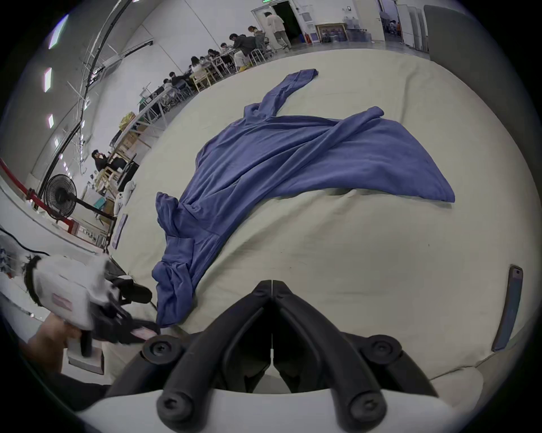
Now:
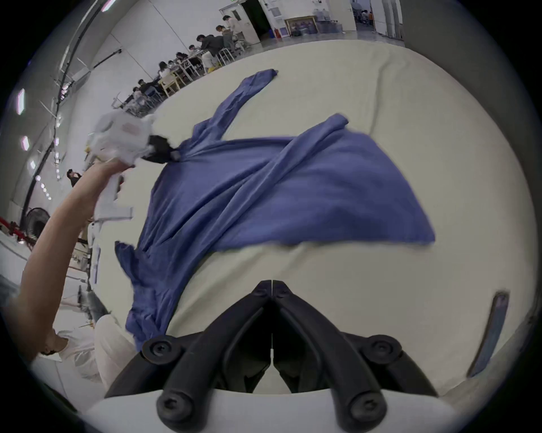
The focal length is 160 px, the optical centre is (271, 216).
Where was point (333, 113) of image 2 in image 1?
[372, 106]
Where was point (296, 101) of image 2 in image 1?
[339, 95]
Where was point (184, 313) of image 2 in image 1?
[227, 258]
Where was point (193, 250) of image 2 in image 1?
[247, 198]
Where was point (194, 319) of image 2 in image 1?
[238, 263]
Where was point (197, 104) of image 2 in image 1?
[242, 92]
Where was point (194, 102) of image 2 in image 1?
[238, 91]
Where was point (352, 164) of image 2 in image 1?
[387, 141]
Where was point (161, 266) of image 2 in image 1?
[208, 215]
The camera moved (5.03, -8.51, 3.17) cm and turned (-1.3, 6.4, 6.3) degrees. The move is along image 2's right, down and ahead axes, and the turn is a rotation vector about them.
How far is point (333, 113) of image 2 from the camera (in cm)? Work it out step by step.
Match in image 1: (372, 106)
Lens distortion: too large to triangulate
Depth by eye ≈ 25.2 cm
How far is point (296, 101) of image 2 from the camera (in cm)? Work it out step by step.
Match in image 1: (339, 95)
Lens distortion: too large to triangulate
Depth by eye ≈ 29.8 cm
